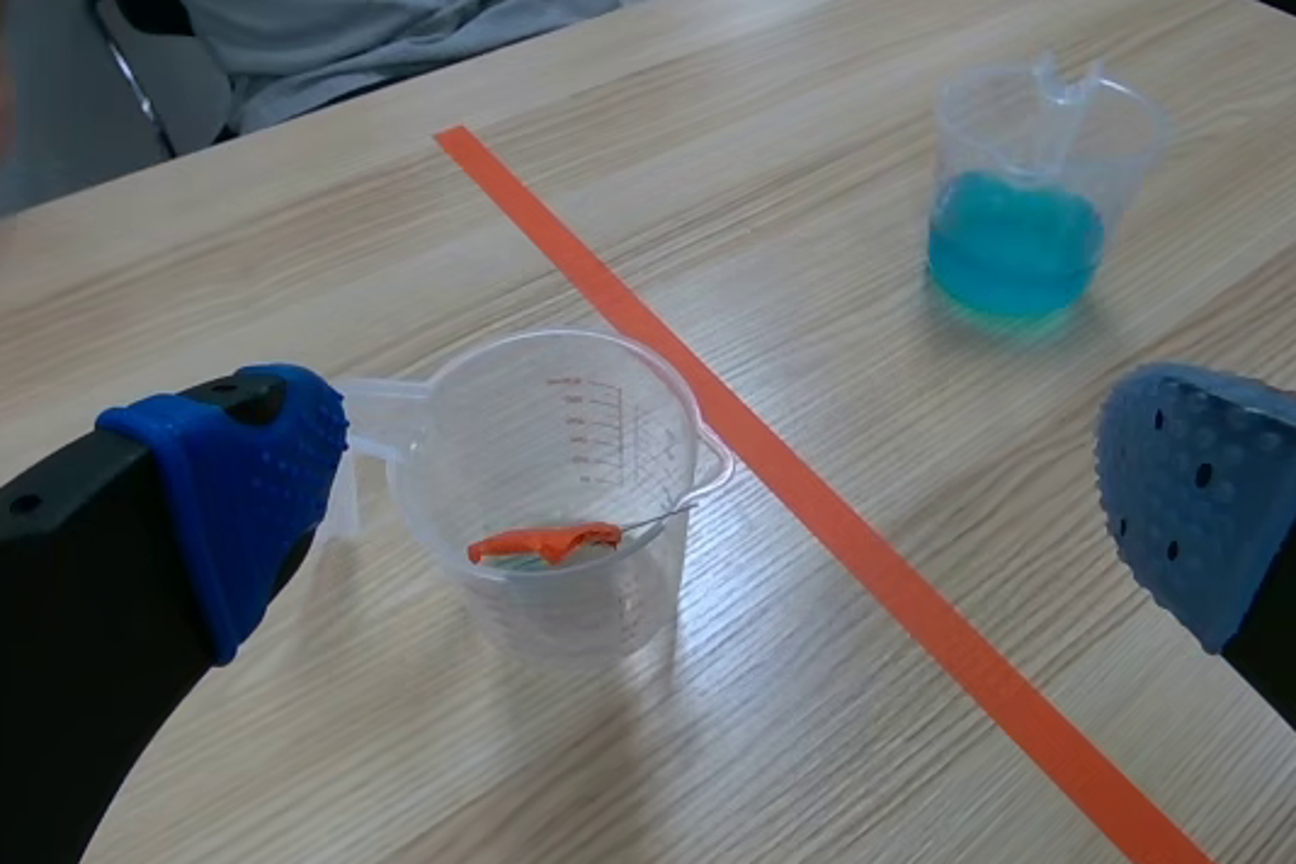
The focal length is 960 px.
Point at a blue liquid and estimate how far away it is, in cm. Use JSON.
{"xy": [1013, 251], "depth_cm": 40.6}
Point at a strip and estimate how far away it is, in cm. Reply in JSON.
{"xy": [1088, 777], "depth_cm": 30.1}
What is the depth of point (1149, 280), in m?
0.459
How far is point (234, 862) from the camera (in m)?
0.283
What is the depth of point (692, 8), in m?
0.633
